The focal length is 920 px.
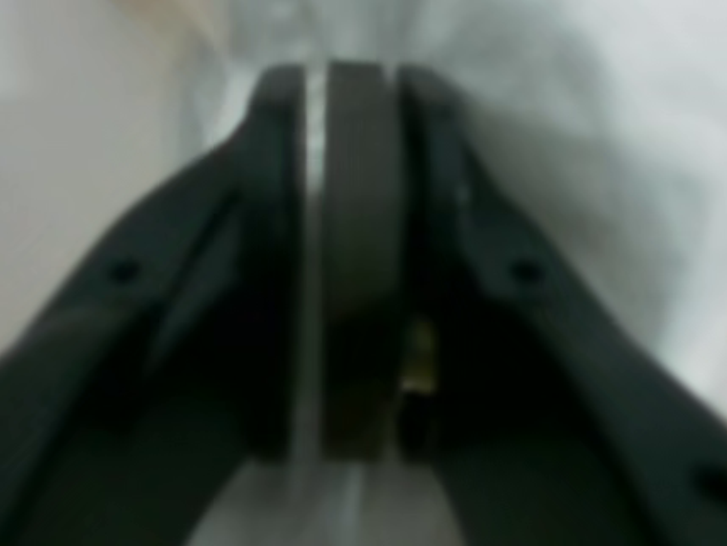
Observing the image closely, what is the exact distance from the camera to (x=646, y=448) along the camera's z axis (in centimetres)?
6.9

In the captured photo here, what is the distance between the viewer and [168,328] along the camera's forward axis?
83mm

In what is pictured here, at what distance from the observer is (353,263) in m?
0.096

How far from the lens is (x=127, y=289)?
0.084m

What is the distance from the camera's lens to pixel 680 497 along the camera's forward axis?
0.214ft

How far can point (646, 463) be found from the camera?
68 millimetres

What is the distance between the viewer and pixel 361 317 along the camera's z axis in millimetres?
98

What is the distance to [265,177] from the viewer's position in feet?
0.316
